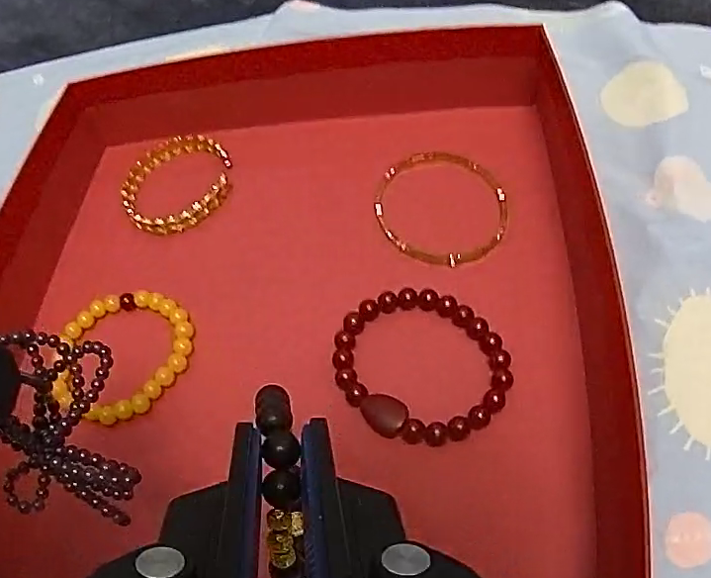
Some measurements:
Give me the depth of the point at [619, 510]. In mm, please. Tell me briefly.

About 153 millimeters from the camera.

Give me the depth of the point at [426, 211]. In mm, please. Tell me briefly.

About 260 millimeters from the camera.

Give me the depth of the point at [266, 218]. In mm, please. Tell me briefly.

About 271 millimeters from the camera.

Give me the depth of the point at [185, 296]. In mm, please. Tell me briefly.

About 254 millimeters from the camera.

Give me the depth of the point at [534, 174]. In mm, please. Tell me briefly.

About 261 millimeters from the camera.

